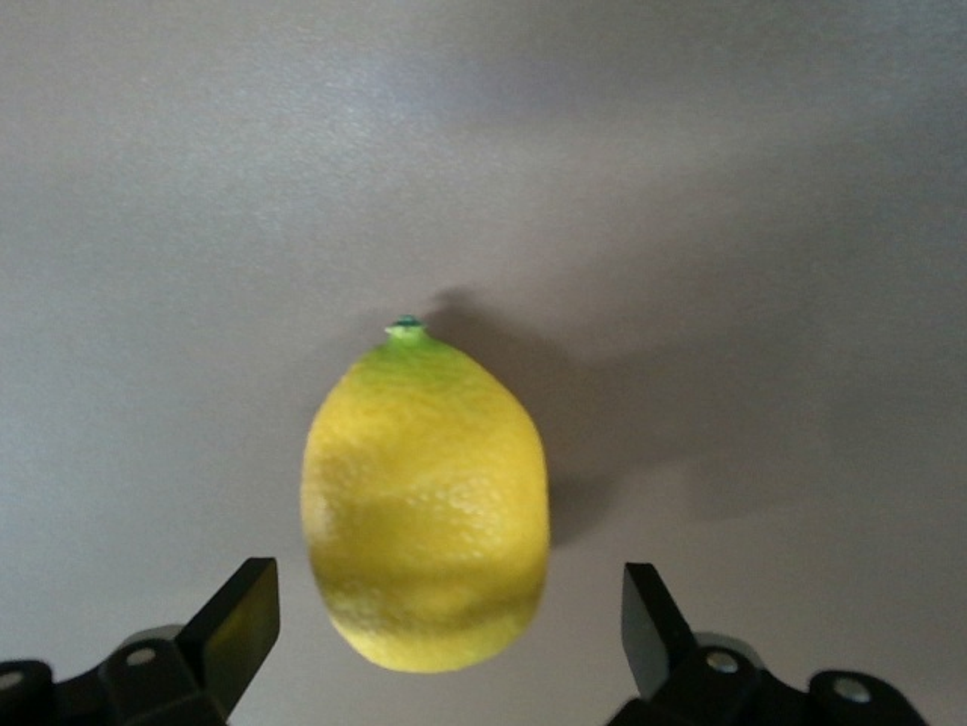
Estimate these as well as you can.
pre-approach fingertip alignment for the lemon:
Left: 0 centimeters, then up: 4 centimeters
